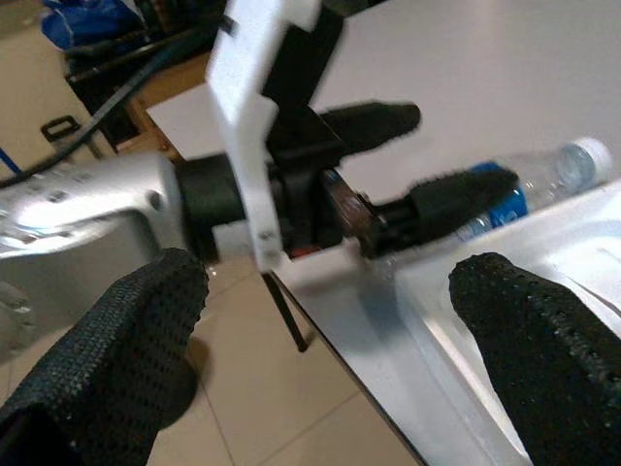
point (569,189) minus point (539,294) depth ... 0.146 m.
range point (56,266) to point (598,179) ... 0.261 m.
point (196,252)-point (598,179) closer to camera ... Point (196,252).
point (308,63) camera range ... 0.121 m.
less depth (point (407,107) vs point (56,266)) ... Point (56,266).
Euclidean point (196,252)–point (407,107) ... 0.126 m.
